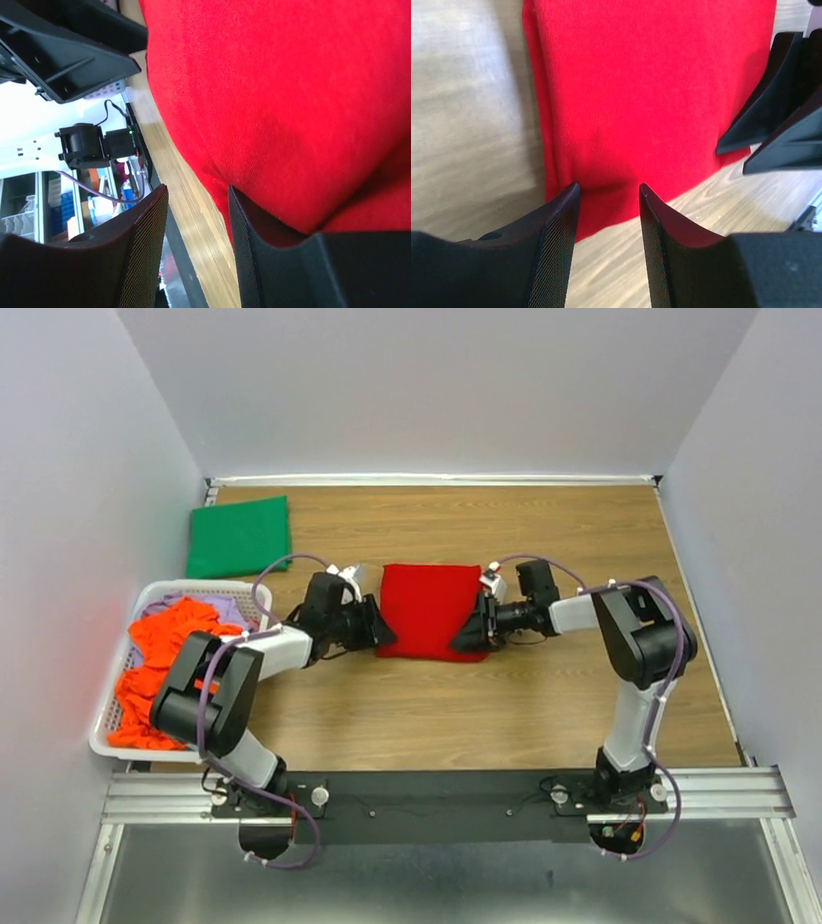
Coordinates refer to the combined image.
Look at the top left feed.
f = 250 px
- Hey, is the red cloth located at <288, 96> within 0.03 m of your fingertips right now? Write 1 for yes and 0 for no.
= 0
